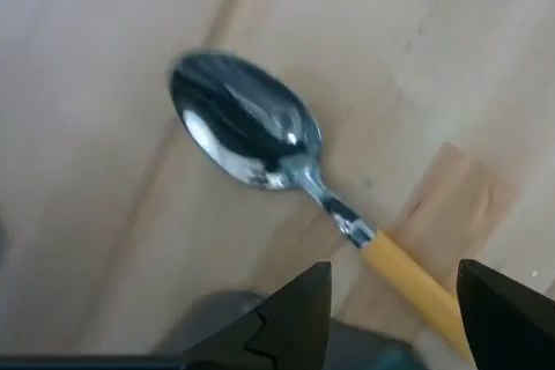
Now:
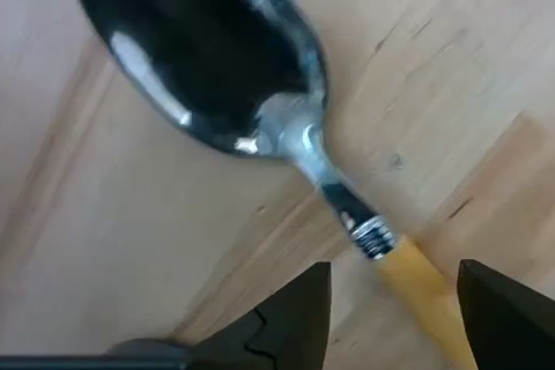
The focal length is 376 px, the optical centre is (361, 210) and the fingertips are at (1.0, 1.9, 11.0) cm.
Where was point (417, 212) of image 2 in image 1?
[386, 214]
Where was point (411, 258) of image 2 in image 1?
[386, 243]
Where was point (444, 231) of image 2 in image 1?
[407, 225]
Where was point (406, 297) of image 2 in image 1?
[387, 274]
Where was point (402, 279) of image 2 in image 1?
[382, 261]
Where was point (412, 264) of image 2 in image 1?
[387, 247]
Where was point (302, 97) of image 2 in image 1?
[304, 151]
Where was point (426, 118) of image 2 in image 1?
[384, 152]
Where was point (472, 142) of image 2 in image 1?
[416, 164]
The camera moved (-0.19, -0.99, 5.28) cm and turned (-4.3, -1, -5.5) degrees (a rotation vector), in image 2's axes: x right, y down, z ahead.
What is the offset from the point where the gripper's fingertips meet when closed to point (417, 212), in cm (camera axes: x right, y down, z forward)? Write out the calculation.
Match in image 1: (386, 214)
Lens distortion: small
With the camera's turn undone = (386, 214) rotated by (4.3, 1, 5.5) degrees = (393, 188)
Parallax in x = 393 − 417 = -24 px
Pixels from centre = 393 − 361 = 32 px
Depth = (focal length × move right − pixels from centre × move ahead) / parallax = (376 × (-0.19) − 32 × 5.28) / (-24) = (-71.44 − 168.96) / (-24) = -240.4 / (-24) = 10.0 cm
Right of the camera = (x − centre x) × depth / focal length = (417 − 361) × 10.0 / 376 = 1.5 cm
Down from the camera = (y − centre y) × depth / focal length = (212 − 210) × 10.0 / 376 = 0.1 cm
Offset = (right, down, depth) − fingertips = (1.5, 0.1, 10.0) − (1.0, 1.9, 11.0) = (0.5, -1.8, -1.0) cm
Would closing now pinch that exact spot? no
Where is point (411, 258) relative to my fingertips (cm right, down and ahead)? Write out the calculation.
Match in image 1: (386, 243)
Lens distortion: small
With the camera's turn undone = (386, 243) rotated by (4.3, 1, 5.5) degrees = (391, 217)
Parallax in y = 217 − 258 = -41 px
Pixels from centre = 217 − 210 = 7 px
Depth = (focal length × move down − pixels from centre × move ahead) / parallax = (376 × (-0.99) − 7 × 5.28) / (-41) = (-372.24 − 36.96) / (-41) = -409.2 / (-41) = 10.0 cm
Right of the camera = (x − centre x) × depth / focal length = (411 − 361) × 10.0 / 376 = 1.3 cm
Down from the camera = (y − centre y) × depth / focal length = (258 − 210) × 10.0 / 376 = 1.3 cm
Offset = (right, down, depth) − fingertips = (1.3, 1.3, 10.0) − (1.0, 1.9, 11.0) = (0.3, -0.6, -1.0) cm
Would closing now pinch that exact spot? yes
